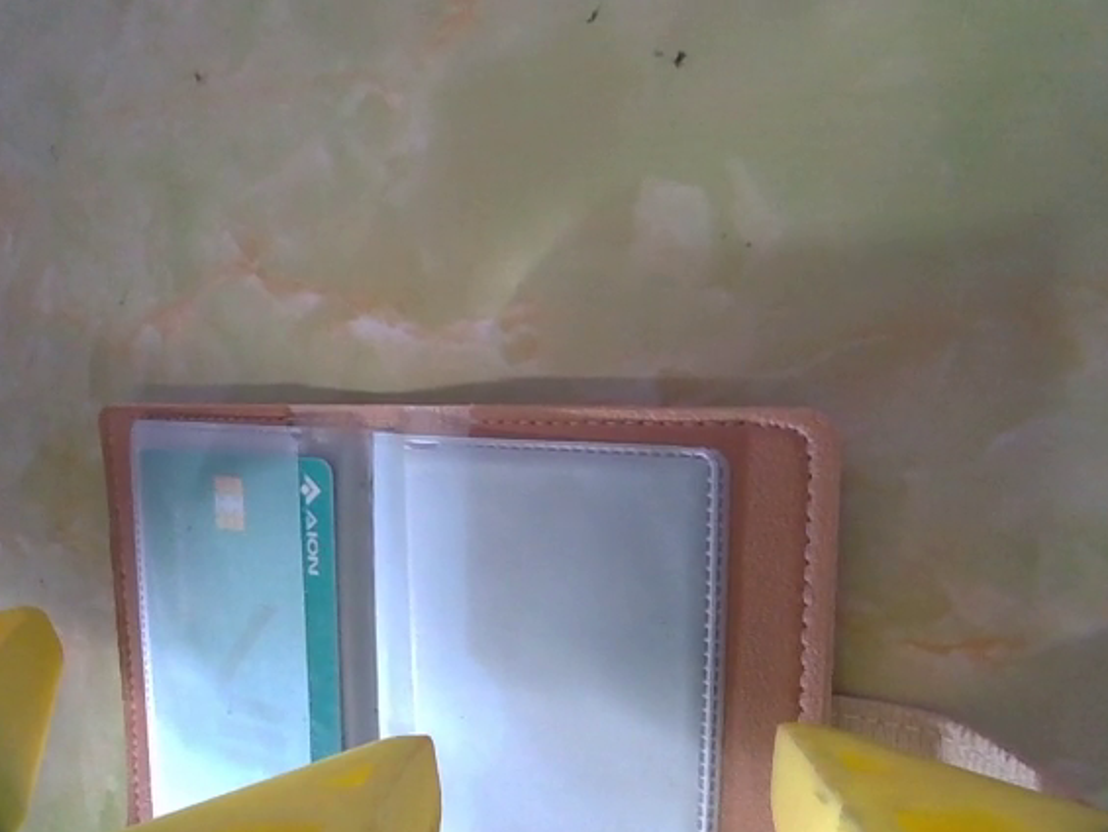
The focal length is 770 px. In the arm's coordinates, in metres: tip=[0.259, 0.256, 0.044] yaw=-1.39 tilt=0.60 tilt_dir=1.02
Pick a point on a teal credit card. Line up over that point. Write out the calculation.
Teal credit card: pixel (238, 524)
Spot straight below the gripper: (688, 691)
Gap right in the picture ≈ -0.092 m
Gap up in the picture ≈ 0.024 m
Picture right, in the arm's axes = (cos(yaw), sin(yaw)) = (cos(-1.39), sin(-1.39)) = (0.180, -0.984)
Picture up, in the arm's axes = (-sin(yaw), cos(yaw)) = (0.984, 0.180)
Move = gap right * picture right + gap up * picture up = -0.092 * (0.180, -0.984) + 0.024 * (0.984, 0.180) = (0.007, 0.095) m
Goal = tip + move = (0.259, 0.256) + (0.007, 0.095) = (0.266, 0.351) m
Distance to move = sqrt(0.007^2 + 0.095^2) = 0.095 m
Lined up before the move (within 0.02 m)? 0.095 >= 0.02, so no
